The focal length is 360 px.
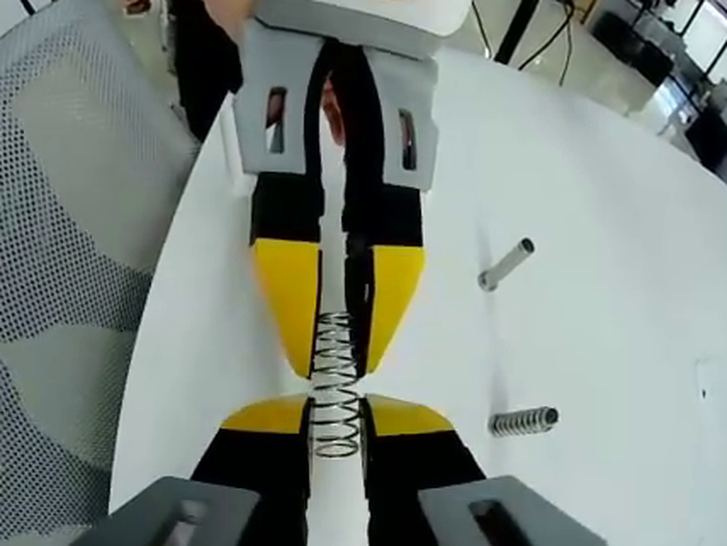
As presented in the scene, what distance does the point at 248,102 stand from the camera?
0.107 meters

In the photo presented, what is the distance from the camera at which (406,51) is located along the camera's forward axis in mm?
123

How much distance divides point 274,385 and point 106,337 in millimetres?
125

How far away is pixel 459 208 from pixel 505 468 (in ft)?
0.734

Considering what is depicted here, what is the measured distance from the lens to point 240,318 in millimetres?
225

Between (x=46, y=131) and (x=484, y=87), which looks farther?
(x=484, y=87)

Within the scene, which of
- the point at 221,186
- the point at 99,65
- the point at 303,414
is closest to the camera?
the point at 303,414

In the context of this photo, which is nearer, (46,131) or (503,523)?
(503,523)

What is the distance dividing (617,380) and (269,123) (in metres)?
0.359

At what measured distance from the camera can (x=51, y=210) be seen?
153mm

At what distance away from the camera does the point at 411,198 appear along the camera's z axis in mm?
128

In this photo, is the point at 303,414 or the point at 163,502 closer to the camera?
the point at 163,502

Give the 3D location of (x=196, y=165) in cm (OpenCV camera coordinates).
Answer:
(-14.2, -9.2, 27.5)

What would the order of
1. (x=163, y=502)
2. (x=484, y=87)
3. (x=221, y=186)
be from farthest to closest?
(x=484, y=87) > (x=221, y=186) > (x=163, y=502)

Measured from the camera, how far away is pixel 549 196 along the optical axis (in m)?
0.369

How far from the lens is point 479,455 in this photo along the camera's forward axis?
0.217m

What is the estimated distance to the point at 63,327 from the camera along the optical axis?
166 millimetres

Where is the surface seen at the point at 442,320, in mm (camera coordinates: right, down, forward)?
(59, 35, 260)

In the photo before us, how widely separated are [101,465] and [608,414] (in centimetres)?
41.3

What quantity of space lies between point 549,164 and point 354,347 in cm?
40.1

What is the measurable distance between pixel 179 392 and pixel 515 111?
518 mm

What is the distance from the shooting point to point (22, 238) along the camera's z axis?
0.445 ft

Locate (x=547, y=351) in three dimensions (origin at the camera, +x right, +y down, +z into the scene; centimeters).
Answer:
(15.6, 6.6, 27.0)
